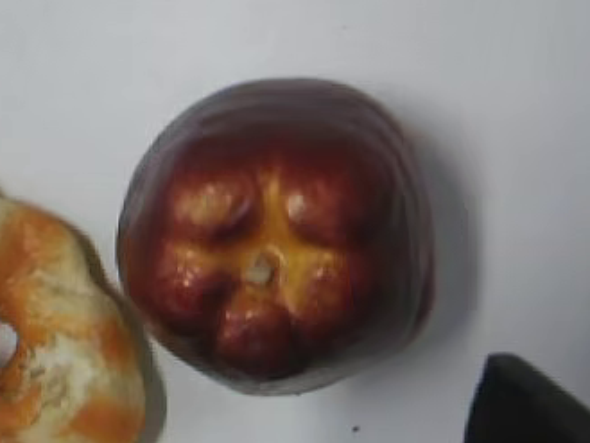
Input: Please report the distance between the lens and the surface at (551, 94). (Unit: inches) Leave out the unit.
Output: 8.6
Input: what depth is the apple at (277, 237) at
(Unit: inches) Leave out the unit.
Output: 6.2
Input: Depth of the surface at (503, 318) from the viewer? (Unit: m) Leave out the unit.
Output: 0.227
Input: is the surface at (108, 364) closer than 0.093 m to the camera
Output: no
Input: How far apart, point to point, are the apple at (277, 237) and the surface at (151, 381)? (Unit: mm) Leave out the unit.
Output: 102
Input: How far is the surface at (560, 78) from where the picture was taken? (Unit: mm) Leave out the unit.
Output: 219
